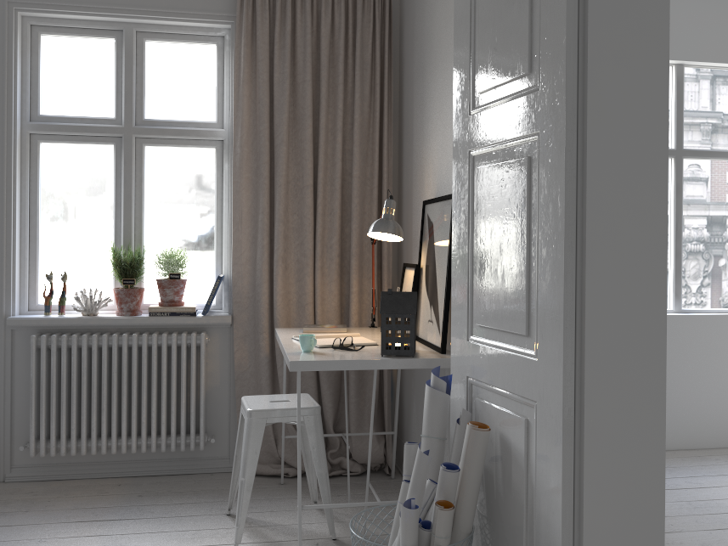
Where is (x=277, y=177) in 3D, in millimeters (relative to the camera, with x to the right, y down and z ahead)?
(-443, -492, 3856)

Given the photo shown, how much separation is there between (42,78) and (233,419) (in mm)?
2035

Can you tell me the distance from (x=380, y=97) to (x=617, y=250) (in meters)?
2.38

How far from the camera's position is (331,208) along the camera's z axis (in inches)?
156

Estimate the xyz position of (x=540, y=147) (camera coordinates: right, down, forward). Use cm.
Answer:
(47, -33, 198)

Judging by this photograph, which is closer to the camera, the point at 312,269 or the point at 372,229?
the point at 372,229

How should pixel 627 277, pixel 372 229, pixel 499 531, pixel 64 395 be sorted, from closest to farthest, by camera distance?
pixel 627 277 → pixel 499 531 → pixel 372 229 → pixel 64 395

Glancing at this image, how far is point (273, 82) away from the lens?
12.7ft

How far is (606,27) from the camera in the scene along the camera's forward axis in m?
1.87

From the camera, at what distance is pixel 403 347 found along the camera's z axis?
2778 millimetres

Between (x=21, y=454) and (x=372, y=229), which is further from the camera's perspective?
(x=21, y=454)

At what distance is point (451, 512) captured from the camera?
211 centimetres

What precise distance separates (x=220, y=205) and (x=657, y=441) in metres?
2.74

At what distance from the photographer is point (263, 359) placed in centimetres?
388

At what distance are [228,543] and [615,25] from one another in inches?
93.2

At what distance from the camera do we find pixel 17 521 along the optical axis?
10.7ft

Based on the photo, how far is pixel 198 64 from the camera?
13.3 feet

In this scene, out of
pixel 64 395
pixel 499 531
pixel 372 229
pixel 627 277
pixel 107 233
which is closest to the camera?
pixel 627 277

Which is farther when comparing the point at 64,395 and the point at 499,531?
the point at 64,395

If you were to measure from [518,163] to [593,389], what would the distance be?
64cm

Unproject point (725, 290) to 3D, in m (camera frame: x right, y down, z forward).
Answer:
(3.94, 0.19, 8.13)

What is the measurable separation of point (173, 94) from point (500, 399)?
8.72ft

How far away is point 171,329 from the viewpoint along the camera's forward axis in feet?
13.0
